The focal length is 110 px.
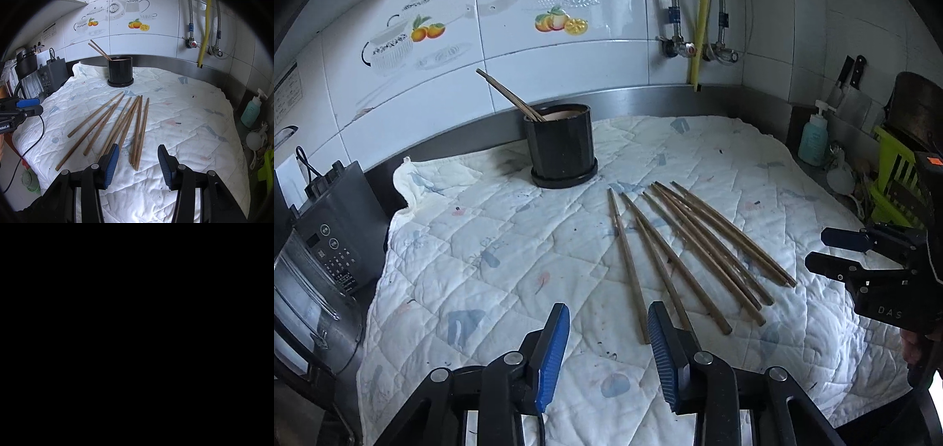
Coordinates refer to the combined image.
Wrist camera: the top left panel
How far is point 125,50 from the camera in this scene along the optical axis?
1.431 feet

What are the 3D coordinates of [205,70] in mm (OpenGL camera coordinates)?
(327, 230, -390)

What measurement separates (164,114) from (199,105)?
0.143 metres

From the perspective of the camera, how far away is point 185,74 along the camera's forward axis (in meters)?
0.430

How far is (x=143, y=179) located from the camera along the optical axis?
0.149m

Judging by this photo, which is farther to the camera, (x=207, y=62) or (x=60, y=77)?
(x=60, y=77)

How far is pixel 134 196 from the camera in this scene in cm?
12.7

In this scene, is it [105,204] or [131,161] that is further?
[131,161]

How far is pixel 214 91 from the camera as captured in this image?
375 millimetres

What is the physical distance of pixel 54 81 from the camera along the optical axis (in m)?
0.383

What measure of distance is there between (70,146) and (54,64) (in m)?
0.454

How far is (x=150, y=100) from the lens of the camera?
323 mm

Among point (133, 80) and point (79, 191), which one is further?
point (133, 80)

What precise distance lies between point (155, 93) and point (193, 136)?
20.5 cm

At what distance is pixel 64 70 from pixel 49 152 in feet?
1.600

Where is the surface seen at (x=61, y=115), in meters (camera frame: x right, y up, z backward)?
(-0.237, 0.010, -0.267)

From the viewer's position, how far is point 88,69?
487 mm
